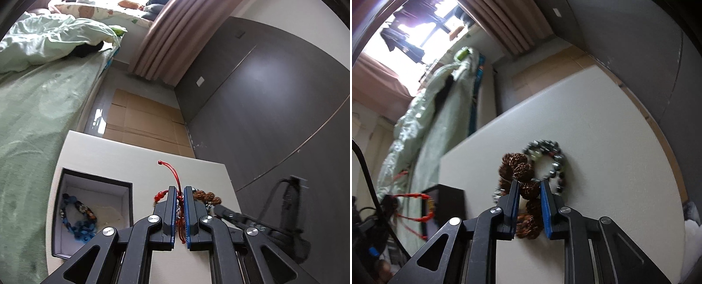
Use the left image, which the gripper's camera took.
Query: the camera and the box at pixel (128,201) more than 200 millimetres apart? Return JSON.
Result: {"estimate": false}
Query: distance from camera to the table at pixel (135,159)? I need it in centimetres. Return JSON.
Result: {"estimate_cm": 28.5}
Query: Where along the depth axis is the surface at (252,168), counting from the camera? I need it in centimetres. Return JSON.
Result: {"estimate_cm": 66.9}
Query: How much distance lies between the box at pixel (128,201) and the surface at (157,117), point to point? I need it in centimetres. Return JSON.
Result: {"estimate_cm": 104.1}
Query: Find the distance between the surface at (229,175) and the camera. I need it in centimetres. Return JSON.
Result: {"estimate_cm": 78.6}
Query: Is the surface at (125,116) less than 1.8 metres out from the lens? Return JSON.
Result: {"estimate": true}
